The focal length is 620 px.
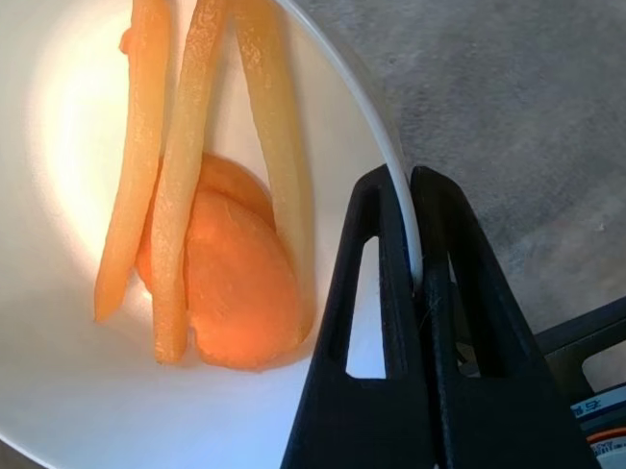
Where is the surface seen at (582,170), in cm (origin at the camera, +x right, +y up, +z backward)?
(32.2, 7.6, -71.4)

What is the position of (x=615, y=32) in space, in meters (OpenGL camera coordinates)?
(0.338, 0.225, -0.656)

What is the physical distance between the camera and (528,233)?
755 mm

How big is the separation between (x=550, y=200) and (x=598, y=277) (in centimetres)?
11.9

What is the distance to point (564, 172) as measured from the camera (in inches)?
28.33

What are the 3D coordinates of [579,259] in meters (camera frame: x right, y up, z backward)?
(0.334, -0.031, -0.753)

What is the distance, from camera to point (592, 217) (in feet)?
2.397

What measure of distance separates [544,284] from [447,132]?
233 mm

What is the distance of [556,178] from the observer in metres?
0.725

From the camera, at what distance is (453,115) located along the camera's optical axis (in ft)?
2.396

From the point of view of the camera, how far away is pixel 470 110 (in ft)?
2.365

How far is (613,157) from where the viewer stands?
70.1cm

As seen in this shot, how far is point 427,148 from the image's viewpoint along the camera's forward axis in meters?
0.736

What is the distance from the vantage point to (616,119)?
68.6 cm
